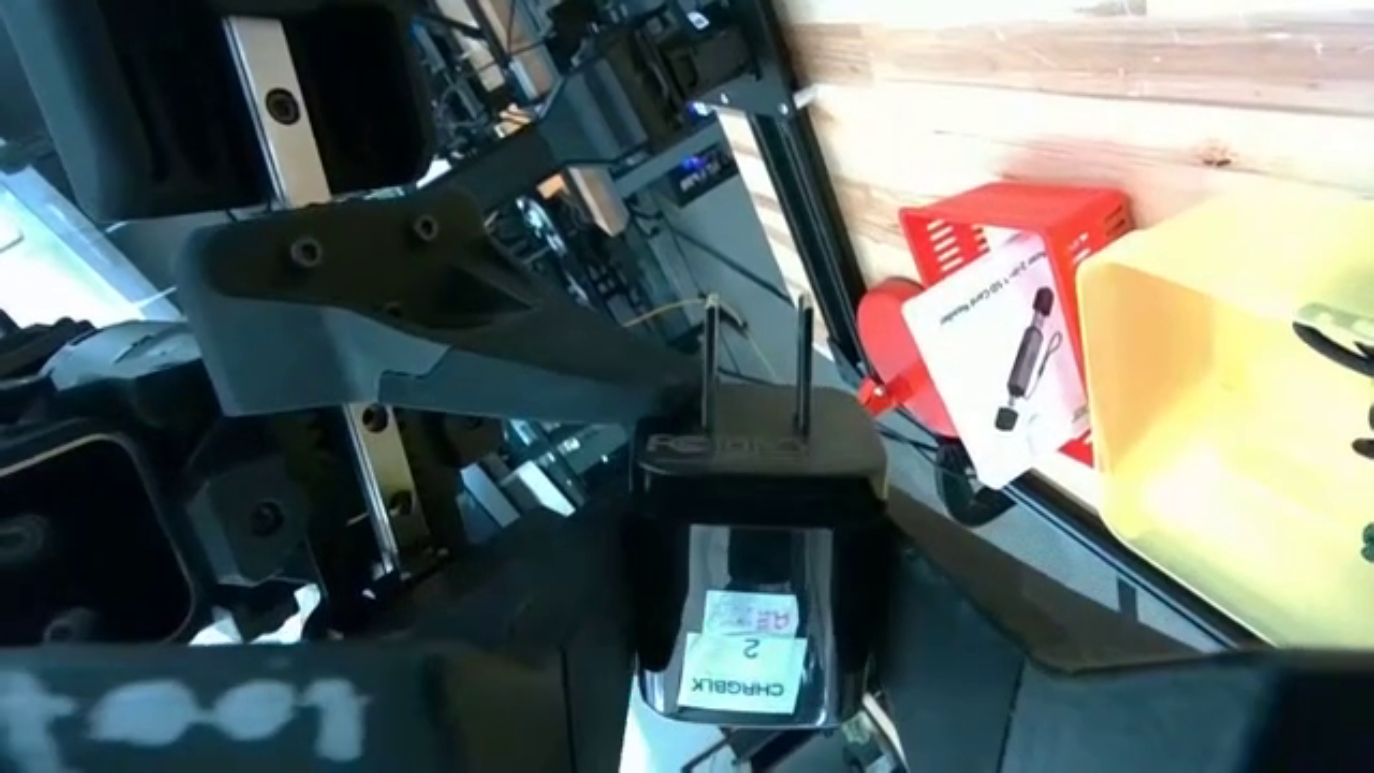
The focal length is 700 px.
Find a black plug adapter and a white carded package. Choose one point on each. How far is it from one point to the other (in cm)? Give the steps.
Black plug adapter: at (761, 544), depth ≈ 8.2 cm
White carded package: at (984, 321), depth ≈ 34.9 cm
Gap in the image plane ≈ 15.0 cm
Depth gap = 34.9 - 8.2 = 26.7 cm
Distance = sqrt(gap in the image plane^2 + depth gap^2) = sqrt(15.0^2 + 26.7^2) = 30.6 cm
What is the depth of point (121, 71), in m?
0.107
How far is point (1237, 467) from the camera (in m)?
0.357
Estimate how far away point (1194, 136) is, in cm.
27.9
